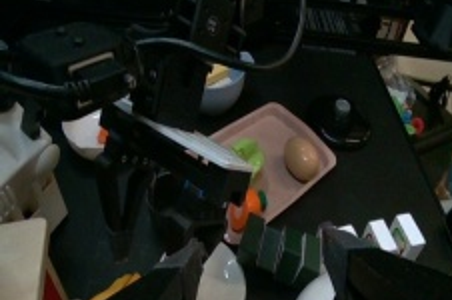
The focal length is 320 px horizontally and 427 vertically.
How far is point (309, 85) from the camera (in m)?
0.527
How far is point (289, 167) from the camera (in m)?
0.404
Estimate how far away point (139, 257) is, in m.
0.329
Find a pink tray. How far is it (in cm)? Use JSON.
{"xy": [271, 125], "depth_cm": 45.9}
